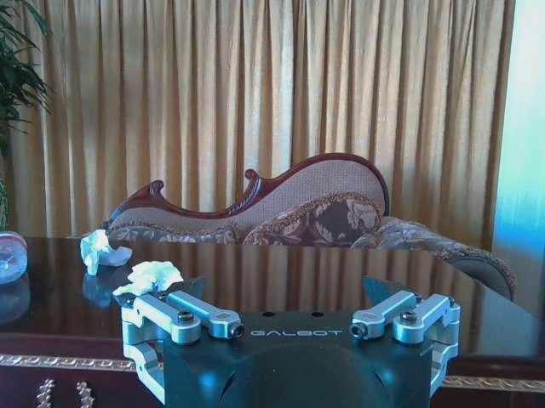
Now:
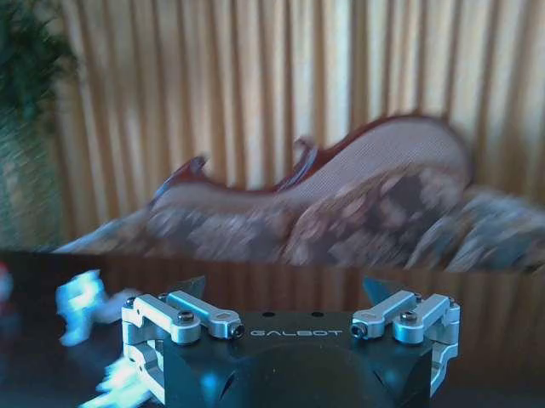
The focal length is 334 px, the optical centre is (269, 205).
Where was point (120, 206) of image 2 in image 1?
[72, 226]
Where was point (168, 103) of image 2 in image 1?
[127, 133]
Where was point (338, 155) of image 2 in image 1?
[281, 185]
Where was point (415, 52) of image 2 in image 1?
[345, 106]
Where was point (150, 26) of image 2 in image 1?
[116, 64]
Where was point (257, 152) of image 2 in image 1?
[210, 182]
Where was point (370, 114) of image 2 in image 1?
[308, 154]
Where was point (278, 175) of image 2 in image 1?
[228, 201]
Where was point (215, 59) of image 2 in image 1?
[175, 97]
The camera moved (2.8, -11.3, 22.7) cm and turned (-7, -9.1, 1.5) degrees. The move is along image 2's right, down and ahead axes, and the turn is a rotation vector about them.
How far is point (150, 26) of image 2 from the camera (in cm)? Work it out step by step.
Same point in image 1: (116, 64)
Lens distortion: small
Without the rotation = (116, 64) rotated by (7, 9.1, -1.5) degrees = (165, 27)
Shift in x = 165 - 150 = 15 px
Pixels from centre = 165 - 269 = -104 px
Depth = (focal length · move right - pixels from centre · move ahead) / shift = (334 · 2.8 - (-104) · 22.7) / 15 = (935.2 - (-2360.8)) / 15 = 3296 / 15 = 219.7 cm
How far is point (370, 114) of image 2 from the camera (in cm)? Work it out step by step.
Same point in image 1: (308, 154)
Lens distortion: small
Without the rotation = (308, 154) rotated by (7, 9.1, -1.5) degrees = (363, 107)
Shift in x = 363 - 370 = -7 px, too small to triangulate
Depth ≈ 212.0 cm
